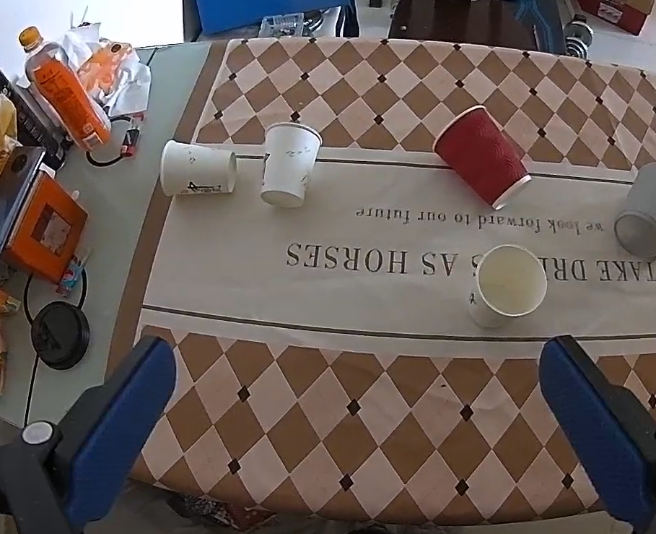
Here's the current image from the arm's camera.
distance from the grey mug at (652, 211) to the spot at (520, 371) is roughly 0.252m
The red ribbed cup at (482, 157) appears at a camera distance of 0.493m.
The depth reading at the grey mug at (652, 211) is 0.429m.
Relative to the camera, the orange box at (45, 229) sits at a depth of 0.503m.
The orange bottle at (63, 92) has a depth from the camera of 0.514m.
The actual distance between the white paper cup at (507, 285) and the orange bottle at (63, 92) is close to 0.636m.
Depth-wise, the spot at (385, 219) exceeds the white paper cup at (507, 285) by 0.086m.
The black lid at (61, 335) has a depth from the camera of 0.499m.
